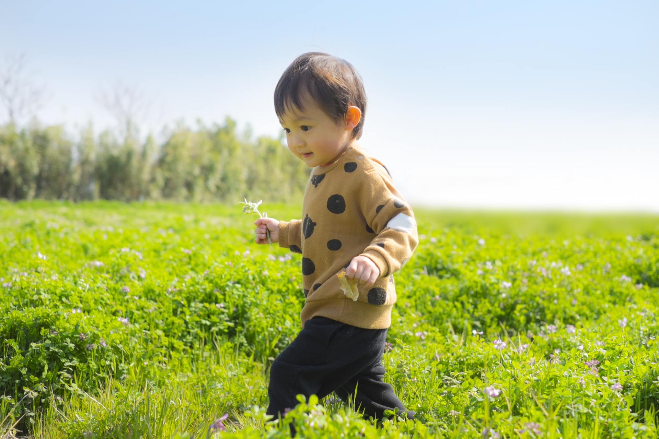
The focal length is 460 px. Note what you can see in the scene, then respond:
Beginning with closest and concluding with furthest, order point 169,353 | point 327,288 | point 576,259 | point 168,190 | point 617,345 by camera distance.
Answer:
point 327,288 < point 617,345 < point 169,353 < point 576,259 < point 168,190

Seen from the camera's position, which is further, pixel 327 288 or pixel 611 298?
pixel 611 298

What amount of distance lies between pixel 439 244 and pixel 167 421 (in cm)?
398

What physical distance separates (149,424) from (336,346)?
1059 millimetres

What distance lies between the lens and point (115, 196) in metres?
25.8

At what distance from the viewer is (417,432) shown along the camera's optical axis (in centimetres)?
203

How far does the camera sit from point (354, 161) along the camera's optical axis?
2.28 meters

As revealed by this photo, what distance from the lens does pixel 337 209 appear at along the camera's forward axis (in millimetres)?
2264

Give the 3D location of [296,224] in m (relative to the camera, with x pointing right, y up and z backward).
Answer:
(-0.19, -0.03, -2.68)

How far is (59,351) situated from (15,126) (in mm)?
26424

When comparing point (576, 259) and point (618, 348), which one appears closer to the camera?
point (618, 348)

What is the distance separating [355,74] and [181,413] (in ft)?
6.60

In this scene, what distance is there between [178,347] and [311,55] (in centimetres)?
206

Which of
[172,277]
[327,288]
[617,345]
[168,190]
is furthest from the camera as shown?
[168,190]

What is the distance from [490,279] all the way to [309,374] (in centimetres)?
272

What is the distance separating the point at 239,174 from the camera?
1157 inches

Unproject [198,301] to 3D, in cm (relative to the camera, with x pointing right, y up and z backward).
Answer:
(-100, -63, -353)

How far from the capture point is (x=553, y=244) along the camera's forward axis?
657 cm

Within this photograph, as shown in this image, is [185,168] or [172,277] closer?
[172,277]

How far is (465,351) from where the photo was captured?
282 cm

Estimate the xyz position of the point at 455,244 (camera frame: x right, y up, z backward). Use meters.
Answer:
(1.56, -0.30, -5.74)

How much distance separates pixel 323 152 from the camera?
7.47 ft

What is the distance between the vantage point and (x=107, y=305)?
3279 mm
